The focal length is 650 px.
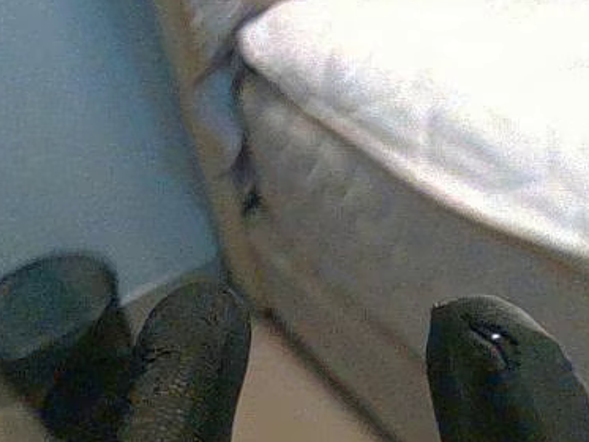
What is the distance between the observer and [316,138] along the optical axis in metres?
0.775

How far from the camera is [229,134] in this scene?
93.8 centimetres

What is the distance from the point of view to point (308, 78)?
30.44 inches

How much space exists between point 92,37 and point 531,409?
0.999 meters

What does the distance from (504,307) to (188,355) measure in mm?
42

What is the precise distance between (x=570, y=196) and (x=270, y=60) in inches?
17.44

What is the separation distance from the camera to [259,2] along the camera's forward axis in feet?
2.874

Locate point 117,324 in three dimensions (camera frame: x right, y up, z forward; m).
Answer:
(-0.287, -0.169, 1.020)

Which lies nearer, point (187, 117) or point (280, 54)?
point (280, 54)

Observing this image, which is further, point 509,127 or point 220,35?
point 220,35

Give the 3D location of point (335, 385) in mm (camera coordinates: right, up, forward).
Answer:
(71, -285, 1079)

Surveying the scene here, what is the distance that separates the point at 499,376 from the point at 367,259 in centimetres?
70.5

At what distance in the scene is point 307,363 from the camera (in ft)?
3.720

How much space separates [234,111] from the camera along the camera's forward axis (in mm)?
928

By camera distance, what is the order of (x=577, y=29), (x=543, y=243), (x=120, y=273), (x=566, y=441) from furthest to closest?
(x=120, y=273), (x=577, y=29), (x=543, y=243), (x=566, y=441)

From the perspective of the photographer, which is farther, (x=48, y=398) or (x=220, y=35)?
(x=48, y=398)

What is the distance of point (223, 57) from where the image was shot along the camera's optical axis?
871 mm

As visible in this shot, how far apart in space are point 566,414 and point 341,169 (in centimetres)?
68.2

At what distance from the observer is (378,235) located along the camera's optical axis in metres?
0.727

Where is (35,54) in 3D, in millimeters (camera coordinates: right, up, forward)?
(-375, 240, 934)

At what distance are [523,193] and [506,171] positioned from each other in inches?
1.19

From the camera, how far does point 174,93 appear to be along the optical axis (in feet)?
3.472

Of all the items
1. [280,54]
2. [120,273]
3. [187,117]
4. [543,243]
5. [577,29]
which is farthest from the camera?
[120,273]
